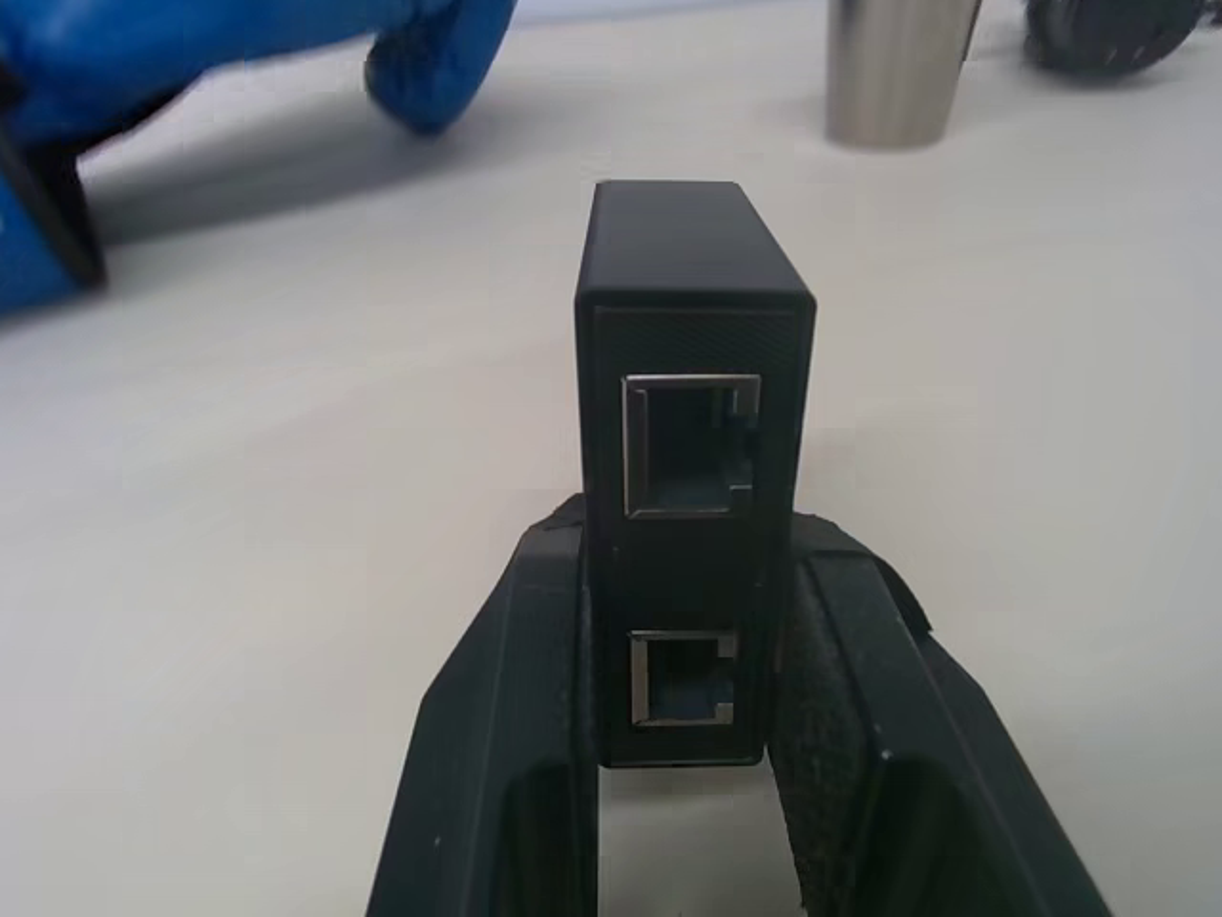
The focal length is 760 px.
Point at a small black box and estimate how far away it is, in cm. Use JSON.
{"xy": [694, 304], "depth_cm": 6.6}
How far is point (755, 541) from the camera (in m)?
0.073
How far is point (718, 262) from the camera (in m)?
0.073
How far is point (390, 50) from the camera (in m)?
0.309
